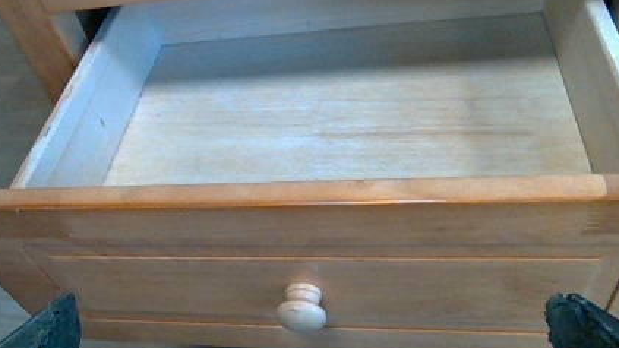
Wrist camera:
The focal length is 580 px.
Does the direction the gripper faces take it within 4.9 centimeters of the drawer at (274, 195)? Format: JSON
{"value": false}
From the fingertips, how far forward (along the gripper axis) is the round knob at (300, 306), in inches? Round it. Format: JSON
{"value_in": 6}
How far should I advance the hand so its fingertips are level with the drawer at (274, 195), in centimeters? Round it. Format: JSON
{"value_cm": 14}
